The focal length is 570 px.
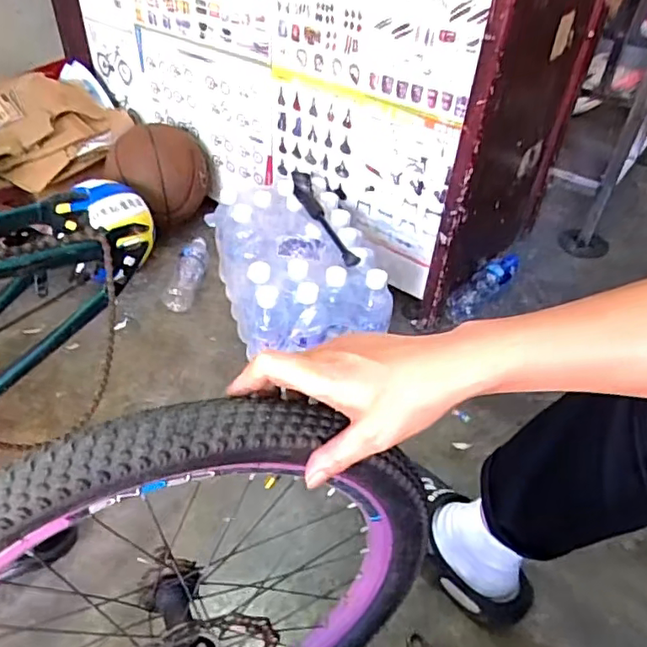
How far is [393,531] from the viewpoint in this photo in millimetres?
527

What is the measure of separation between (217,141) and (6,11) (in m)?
0.644

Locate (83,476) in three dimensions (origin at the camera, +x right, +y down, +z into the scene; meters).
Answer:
(-0.146, 0.092, 0.330)

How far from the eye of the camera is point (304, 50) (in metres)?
1.012

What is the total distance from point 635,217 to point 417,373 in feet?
4.436

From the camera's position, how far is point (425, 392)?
1.221 ft

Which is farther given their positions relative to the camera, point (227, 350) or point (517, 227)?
point (517, 227)

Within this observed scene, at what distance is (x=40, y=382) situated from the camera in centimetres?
97.8

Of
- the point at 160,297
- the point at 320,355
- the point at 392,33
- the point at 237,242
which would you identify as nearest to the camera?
the point at 320,355

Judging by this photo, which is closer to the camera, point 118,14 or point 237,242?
point 237,242

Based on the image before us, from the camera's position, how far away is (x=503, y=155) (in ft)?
3.670

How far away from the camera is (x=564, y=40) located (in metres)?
0.983

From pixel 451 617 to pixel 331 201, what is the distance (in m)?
0.710

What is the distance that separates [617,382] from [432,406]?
0.386 feet

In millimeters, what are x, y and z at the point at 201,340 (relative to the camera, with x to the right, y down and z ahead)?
(-243, 33, 1092)

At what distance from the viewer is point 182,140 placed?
1.285 metres

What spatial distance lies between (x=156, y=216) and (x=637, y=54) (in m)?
1.459

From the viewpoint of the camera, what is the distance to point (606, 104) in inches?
70.22

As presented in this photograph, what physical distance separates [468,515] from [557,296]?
685 millimetres

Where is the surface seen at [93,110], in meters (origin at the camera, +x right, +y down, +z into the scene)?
(-0.567, -0.519, 1.332)

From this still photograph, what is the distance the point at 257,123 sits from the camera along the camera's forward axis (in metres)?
1.193

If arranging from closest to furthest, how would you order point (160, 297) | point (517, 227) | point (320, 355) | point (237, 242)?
point (320, 355), point (237, 242), point (160, 297), point (517, 227)

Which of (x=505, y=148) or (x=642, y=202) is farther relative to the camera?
(x=642, y=202)
